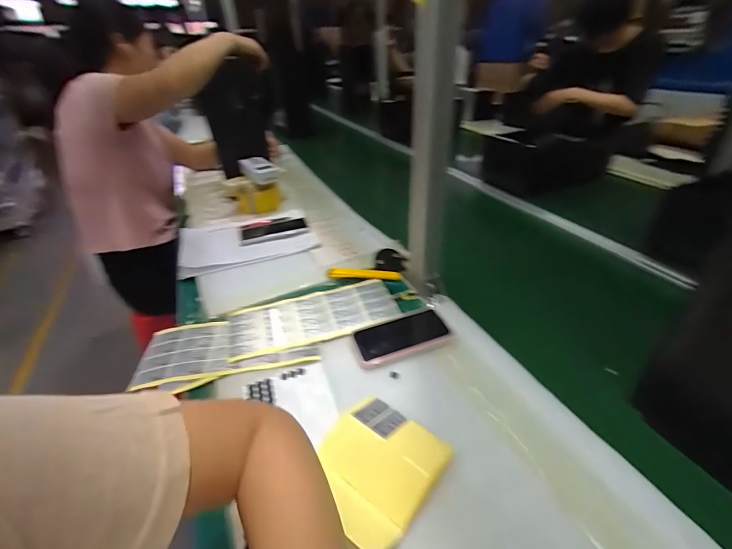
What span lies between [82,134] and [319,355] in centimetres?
92.5

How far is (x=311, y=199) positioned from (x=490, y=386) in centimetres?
80.5

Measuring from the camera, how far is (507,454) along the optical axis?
1.303 ft

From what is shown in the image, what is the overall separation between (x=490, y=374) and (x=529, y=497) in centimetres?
14.4

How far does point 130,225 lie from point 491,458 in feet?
3.65

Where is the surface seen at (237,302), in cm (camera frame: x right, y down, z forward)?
(-23.2, 5.1, 65.3)

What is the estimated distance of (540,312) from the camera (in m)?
0.82

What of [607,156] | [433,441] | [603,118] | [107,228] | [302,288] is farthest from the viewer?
[603,118]

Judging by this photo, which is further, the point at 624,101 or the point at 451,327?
the point at 624,101

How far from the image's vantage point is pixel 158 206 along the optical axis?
1082 millimetres

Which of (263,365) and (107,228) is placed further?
(107,228)

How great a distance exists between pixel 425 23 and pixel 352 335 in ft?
1.41

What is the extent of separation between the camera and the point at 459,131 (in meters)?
1.68

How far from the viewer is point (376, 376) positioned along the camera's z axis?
0.50 m

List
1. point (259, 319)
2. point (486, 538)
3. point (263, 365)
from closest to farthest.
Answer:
point (486, 538) < point (263, 365) < point (259, 319)

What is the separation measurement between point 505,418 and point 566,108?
5.261 feet

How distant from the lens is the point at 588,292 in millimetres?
780

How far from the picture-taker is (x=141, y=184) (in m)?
1.03

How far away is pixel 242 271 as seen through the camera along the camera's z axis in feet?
2.42

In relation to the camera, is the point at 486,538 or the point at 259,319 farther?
the point at 259,319

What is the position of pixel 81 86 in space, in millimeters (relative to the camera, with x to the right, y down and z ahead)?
(-702, -463, 897)

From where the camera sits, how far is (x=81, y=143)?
96.0cm

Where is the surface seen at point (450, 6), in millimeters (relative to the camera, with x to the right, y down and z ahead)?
(110, -346, 469)
